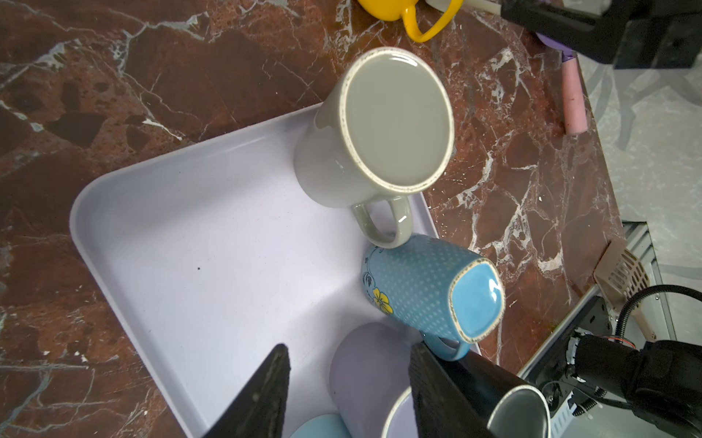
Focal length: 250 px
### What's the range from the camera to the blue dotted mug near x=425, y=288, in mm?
174 mm

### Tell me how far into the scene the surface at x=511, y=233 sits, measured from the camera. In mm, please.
341 mm

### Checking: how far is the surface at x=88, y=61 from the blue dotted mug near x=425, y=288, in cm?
28.4 cm

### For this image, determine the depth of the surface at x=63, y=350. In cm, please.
16.8 cm

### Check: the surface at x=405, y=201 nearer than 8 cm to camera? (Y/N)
N

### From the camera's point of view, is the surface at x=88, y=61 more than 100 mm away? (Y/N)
Y

